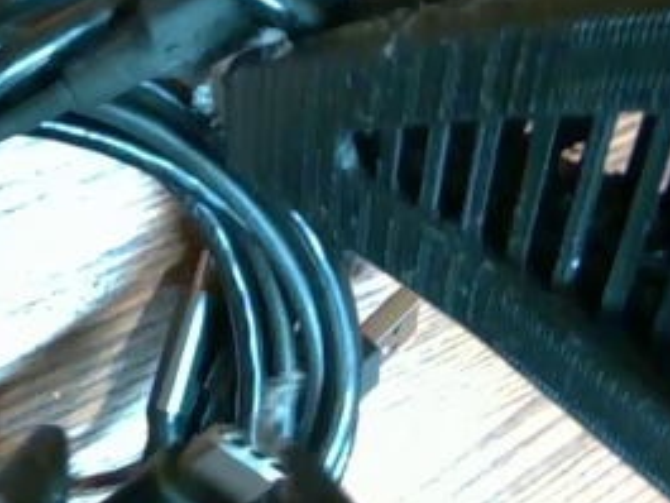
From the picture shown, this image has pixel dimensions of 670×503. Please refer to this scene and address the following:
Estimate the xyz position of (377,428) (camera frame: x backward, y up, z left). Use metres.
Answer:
(-0.192, -0.039, -0.008)

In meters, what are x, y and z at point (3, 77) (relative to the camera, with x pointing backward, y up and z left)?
(-0.090, 0.020, 0.039)

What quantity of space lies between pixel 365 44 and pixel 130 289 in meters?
0.074

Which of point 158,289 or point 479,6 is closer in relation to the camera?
point 479,6

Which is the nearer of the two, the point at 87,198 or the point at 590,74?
the point at 590,74

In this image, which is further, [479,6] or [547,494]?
[547,494]

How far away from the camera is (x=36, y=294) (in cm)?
13.0

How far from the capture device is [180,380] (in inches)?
5.42

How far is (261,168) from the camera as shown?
97mm

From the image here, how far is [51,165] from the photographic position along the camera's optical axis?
0.120 metres

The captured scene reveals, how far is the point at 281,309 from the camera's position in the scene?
131 mm

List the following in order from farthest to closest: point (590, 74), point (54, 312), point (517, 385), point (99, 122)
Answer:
point (517, 385)
point (54, 312)
point (99, 122)
point (590, 74)

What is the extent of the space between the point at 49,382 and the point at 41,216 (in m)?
0.033

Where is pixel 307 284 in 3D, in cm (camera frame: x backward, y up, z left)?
(-12.7, -0.5, 0.5)

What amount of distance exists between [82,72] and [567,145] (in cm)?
5.3

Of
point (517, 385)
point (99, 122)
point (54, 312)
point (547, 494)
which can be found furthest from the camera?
point (547, 494)

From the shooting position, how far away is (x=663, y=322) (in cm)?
8.7

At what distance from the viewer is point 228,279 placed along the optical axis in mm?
129

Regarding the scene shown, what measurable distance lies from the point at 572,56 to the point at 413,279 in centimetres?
3.1

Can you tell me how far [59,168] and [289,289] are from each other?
1.57 inches

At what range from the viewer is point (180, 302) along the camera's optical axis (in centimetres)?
13.8

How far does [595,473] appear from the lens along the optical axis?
250 mm

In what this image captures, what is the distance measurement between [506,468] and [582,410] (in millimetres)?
144
